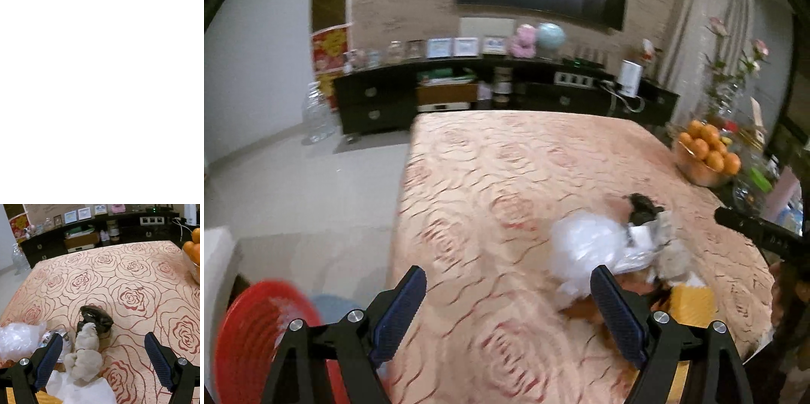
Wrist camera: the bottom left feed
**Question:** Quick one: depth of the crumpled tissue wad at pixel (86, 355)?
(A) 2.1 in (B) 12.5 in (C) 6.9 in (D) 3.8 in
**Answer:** C

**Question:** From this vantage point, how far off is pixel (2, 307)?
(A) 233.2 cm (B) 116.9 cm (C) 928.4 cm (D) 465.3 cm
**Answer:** B

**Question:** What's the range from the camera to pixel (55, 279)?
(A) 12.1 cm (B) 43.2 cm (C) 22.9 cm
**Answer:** B

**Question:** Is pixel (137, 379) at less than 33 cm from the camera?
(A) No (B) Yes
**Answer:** B

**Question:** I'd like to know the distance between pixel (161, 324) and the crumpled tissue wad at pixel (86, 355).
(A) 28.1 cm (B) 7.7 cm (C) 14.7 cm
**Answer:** C

